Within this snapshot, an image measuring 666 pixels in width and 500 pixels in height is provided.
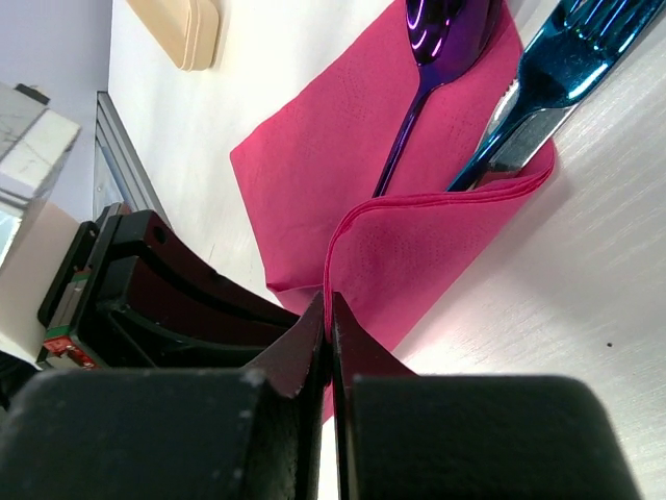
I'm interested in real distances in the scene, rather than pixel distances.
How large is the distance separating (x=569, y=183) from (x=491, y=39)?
0.056 m

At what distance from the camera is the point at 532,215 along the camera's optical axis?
14.3 cm

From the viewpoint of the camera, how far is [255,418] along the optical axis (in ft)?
0.116

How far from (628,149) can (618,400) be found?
0.266 ft

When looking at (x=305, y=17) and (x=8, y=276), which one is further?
(x=305, y=17)

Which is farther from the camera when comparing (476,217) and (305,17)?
(305,17)

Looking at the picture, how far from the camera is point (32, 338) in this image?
0.409ft

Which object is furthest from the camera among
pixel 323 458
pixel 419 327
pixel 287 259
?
pixel 287 259

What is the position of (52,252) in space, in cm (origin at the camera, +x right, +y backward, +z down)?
(-9.9, -14.1, 0.1)

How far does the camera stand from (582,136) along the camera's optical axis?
126mm

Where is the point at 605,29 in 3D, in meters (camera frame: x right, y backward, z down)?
(0.077, -0.115, -0.063)

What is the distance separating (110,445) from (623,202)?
0.141 meters

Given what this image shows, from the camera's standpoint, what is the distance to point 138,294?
138 mm

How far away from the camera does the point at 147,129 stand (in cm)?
41.3

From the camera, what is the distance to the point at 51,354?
4.88 inches

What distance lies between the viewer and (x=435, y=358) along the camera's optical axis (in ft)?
0.620

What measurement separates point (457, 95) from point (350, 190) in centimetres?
7.2

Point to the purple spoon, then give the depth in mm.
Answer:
(442, 31), 137 mm
